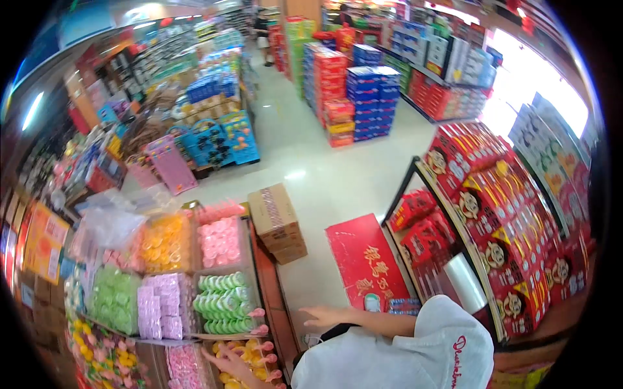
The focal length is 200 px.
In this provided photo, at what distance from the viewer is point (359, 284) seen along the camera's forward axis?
136.7 centimetres

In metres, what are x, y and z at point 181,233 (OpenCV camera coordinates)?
(-0.537, 0.190, 0.786)

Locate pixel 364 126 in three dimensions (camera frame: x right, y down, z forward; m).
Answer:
(0.715, -0.722, 2.017)

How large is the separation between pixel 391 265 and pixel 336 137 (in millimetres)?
1413

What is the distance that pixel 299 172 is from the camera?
6.553 ft

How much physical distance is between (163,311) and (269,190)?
91.5 cm

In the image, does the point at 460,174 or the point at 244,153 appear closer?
the point at 460,174

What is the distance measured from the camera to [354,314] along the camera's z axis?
0.46m

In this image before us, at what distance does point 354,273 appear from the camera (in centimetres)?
143.3

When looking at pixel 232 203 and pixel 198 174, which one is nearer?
pixel 232 203

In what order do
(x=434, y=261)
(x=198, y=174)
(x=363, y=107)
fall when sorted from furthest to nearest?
(x=198, y=174) > (x=363, y=107) > (x=434, y=261)

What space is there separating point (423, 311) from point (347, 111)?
1909mm

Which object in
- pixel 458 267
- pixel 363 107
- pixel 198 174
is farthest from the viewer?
pixel 198 174

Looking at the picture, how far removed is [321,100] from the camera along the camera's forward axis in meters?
1.97

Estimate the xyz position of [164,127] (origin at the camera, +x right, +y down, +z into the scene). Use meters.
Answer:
(-1.319, -0.638, 1.548)

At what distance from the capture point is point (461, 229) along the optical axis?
2.362 ft

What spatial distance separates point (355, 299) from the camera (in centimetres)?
128.9

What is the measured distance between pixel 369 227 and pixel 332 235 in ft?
1.13

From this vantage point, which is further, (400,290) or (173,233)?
(400,290)

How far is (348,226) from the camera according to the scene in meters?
1.69

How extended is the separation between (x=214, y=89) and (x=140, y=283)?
5.017 feet

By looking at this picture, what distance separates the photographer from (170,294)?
1.925 ft

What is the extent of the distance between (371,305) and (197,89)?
2102mm
